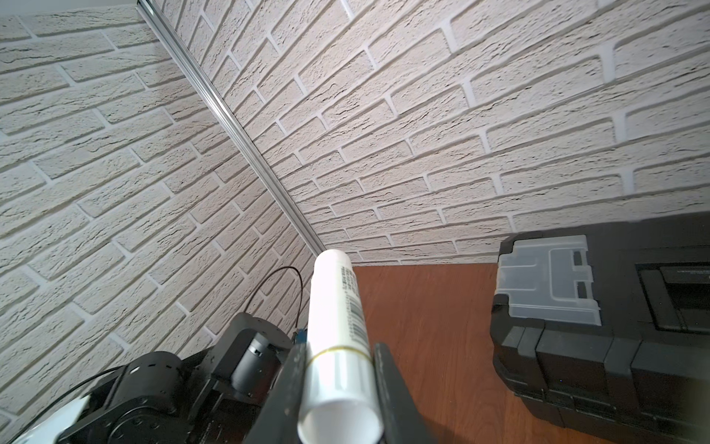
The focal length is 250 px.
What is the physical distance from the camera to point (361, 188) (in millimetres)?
690

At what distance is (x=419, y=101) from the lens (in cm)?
48.9

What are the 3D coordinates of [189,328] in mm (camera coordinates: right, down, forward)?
(-382, 259, 624)

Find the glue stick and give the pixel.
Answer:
(333, 303)

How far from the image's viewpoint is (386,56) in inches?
18.57

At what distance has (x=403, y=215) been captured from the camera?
67.2cm

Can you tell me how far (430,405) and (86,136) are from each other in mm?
875

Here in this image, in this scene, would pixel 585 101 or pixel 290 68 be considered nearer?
pixel 585 101

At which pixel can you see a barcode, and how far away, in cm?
[356, 329], 8.8 cm

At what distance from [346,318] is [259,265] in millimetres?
751

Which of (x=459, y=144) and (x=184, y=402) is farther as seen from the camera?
(x=459, y=144)

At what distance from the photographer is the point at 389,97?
0.515 meters

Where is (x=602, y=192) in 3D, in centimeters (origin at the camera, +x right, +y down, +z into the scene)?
(44.1, -4.0, 42.1)

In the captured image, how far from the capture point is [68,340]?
479 mm

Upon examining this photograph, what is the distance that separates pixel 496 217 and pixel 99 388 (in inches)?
25.72

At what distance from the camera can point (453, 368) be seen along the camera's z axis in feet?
1.559

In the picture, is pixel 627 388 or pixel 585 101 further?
pixel 585 101

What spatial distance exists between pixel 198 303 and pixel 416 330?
552 millimetres

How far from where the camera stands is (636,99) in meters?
0.343
